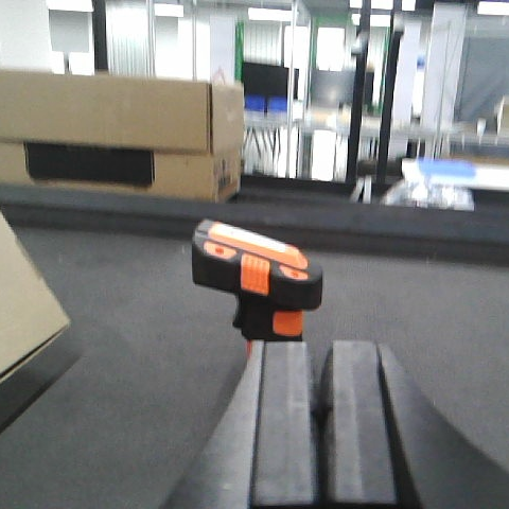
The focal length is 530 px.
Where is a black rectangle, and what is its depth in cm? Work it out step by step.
Position in the image: (77, 163)
Opposite edges: (27, 160), (152, 168)
Span in the image = √((152 − 27)² + (168 − 160)²) = 125 px
Real span ≈ 24.0 cm
Depth = focal length × real span ÷ span in the image = 530 × 24.0 ÷ 125 = 101.8 cm
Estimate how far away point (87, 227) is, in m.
1.008
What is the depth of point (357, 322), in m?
0.679
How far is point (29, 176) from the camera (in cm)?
101.5
